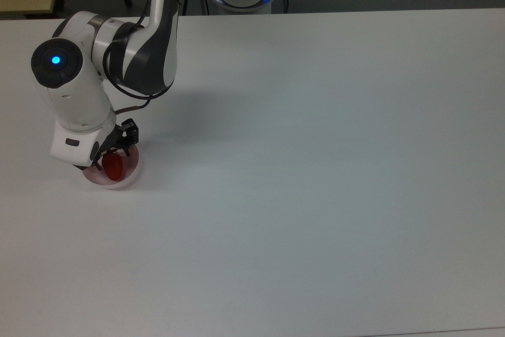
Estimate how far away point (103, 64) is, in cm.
63.5
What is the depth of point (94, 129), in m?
0.678
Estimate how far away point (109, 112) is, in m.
0.689
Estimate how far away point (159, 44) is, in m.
0.632
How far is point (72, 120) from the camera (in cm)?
64.4
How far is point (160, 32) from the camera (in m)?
0.637
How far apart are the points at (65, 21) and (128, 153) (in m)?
0.318
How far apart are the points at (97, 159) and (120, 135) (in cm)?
6.9
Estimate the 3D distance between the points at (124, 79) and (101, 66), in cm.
3.8
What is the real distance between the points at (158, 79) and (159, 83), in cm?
0.9
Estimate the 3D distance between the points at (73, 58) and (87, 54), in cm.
2.9
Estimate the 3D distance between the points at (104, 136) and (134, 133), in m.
0.129
